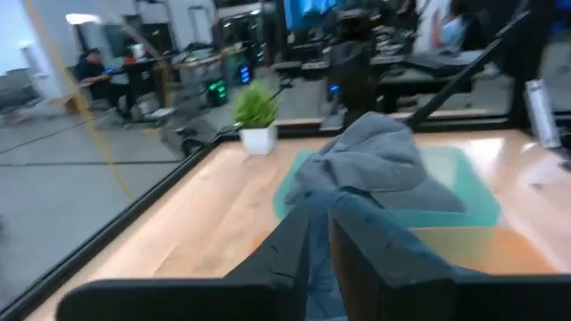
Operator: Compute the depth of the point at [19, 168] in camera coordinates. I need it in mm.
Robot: 3461
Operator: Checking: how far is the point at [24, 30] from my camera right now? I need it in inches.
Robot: 152.3
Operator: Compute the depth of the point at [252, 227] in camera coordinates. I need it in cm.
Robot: 43.1
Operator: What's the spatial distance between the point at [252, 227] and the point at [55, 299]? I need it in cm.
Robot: 25.1
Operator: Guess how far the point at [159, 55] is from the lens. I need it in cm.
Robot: 459.7
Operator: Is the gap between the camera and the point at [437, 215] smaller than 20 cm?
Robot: No
